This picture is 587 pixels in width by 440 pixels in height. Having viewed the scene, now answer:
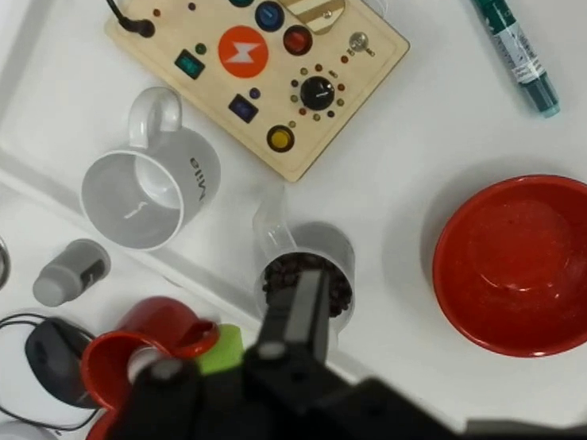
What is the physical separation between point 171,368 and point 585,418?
0.569 metres

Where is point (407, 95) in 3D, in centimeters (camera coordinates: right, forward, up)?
(9.5, 48.2, 10.5)

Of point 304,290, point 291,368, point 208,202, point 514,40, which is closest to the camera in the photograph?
point 291,368

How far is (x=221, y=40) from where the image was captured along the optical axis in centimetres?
47.0

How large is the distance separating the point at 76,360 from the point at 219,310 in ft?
0.507

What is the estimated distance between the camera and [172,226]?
522mm

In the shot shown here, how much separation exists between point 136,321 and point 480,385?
33.8cm

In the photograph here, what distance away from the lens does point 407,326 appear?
55.4 centimetres

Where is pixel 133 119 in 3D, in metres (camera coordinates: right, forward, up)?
(-0.119, 0.463, 0.076)

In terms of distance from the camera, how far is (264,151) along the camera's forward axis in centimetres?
49.3

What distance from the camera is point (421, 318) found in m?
0.548

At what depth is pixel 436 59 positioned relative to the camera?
1.537 ft

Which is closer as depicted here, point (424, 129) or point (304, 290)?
point (304, 290)

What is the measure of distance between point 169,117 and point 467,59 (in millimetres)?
254

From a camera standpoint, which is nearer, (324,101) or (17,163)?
(324,101)

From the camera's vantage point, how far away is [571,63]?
0.447 metres

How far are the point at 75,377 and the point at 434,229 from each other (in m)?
0.389

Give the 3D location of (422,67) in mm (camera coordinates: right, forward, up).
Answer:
(106, 473, 126)

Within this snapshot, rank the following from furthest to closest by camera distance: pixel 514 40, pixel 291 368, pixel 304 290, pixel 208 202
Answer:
1. pixel 208 202
2. pixel 514 40
3. pixel 304 290
4. pixel 291 368

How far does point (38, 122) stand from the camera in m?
0.560

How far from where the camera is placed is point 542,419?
562 millimetres

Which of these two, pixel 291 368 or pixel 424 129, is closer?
pixel 291 368

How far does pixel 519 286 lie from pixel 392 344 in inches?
5.33
